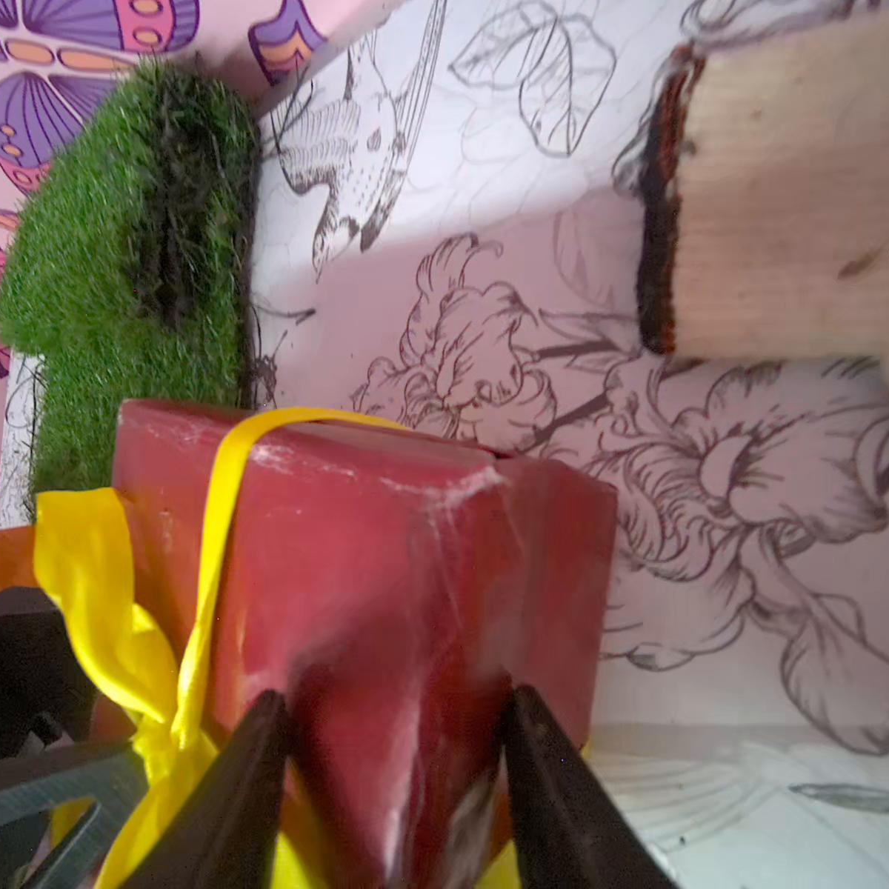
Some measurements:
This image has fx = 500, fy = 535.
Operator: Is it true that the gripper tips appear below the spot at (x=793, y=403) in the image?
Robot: Yes.
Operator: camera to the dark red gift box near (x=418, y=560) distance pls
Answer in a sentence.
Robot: The depth is 7.4cm.
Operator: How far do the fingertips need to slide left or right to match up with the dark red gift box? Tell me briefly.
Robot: Roughly 0.3cm to the right.
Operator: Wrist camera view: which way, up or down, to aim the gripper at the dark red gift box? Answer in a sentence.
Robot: It's up.
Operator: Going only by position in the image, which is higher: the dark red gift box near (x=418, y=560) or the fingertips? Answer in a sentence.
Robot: In the image, the dark red gift box near (x=418, y=560) appears higher than the fingertips.
